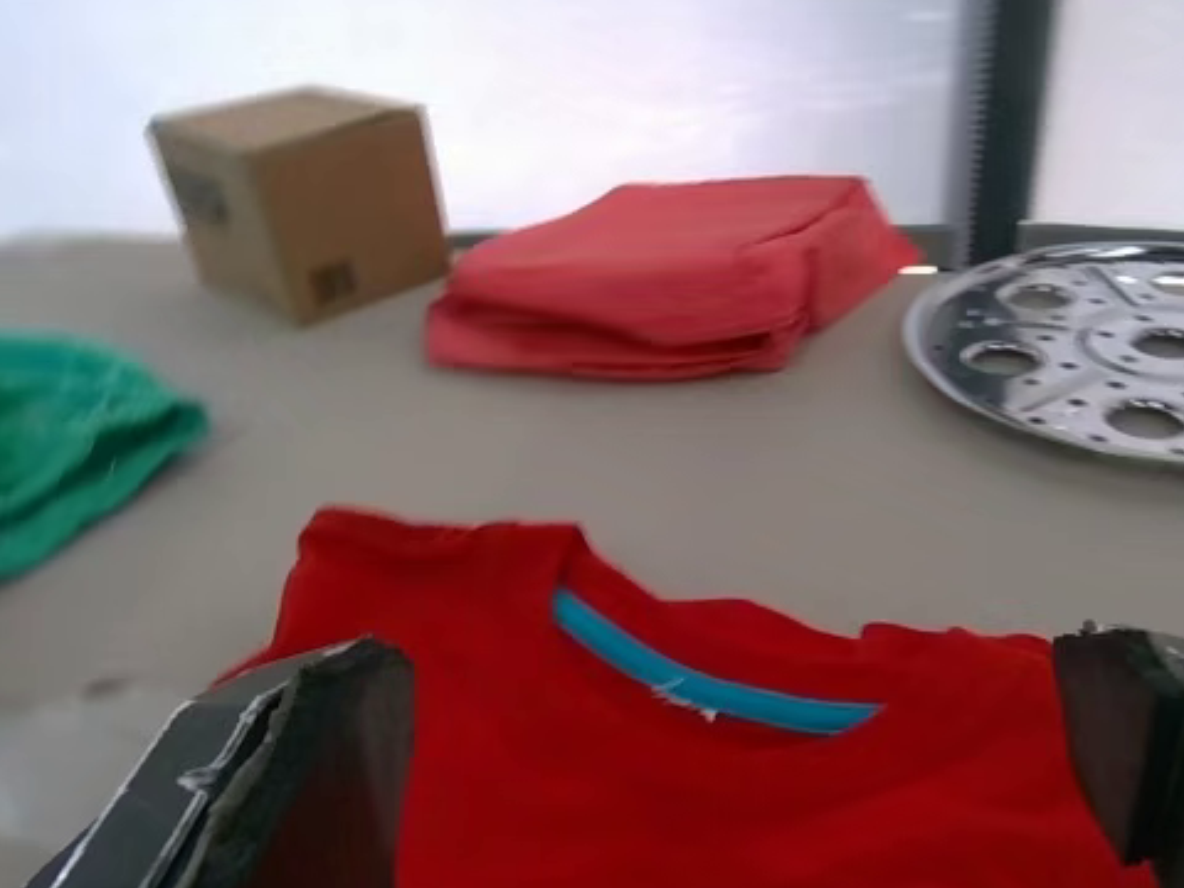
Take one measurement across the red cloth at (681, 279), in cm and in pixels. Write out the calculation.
True span ≈ 22.3 cm
Edges: (444, 293), (897, 268)
Apparent span = sqrt((897 - 444)^2 + (293 - 268)^2) = 454 px
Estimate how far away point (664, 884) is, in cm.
20.6
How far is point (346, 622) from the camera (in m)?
0.271
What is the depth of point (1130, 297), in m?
0.417
